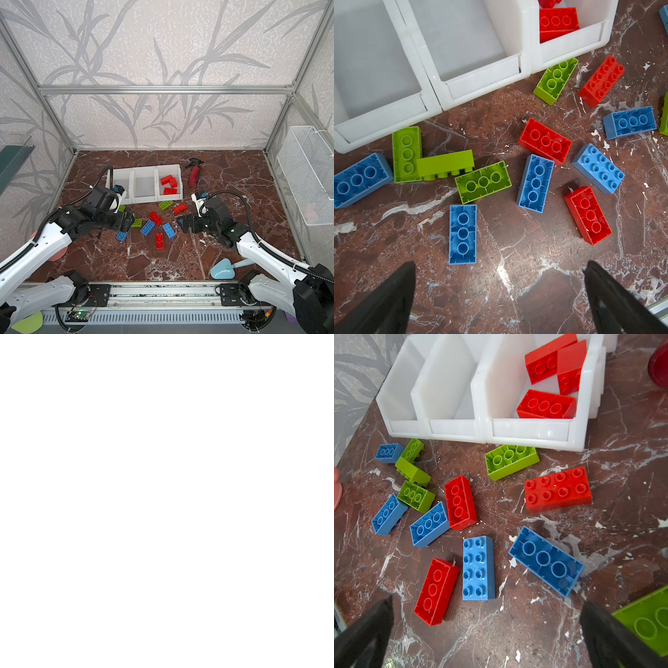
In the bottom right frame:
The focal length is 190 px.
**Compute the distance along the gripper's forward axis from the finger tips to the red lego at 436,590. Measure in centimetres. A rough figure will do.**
Close to 10 centimetres.

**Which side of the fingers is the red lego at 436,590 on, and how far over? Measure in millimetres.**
Just about 54 millimetres to the left.

